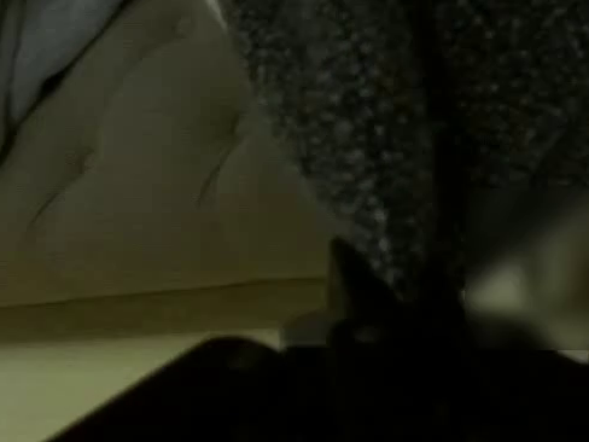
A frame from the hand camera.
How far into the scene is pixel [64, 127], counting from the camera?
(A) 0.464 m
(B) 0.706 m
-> (B) 0.706 m
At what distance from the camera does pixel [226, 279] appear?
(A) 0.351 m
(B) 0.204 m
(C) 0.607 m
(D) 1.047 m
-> (C) 0.607 m
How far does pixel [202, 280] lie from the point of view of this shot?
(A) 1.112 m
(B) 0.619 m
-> (B) 0.619 m
